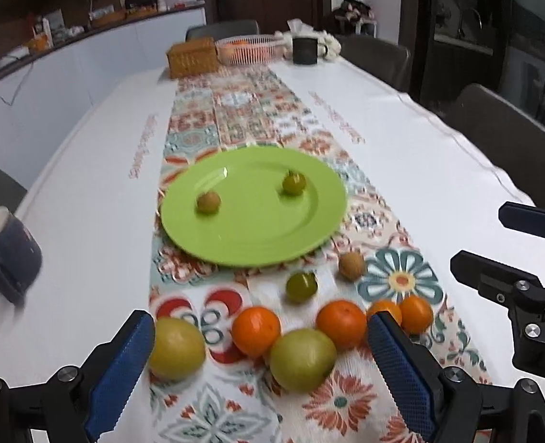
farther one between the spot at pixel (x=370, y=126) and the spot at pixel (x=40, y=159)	The spot at pixel (x=40, y=159)
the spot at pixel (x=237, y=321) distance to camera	21.2 centimeters
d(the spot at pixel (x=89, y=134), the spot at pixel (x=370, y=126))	62.4 centimeters
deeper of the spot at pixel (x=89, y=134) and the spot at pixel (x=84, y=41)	The spot at pixel (x=84, y=41)
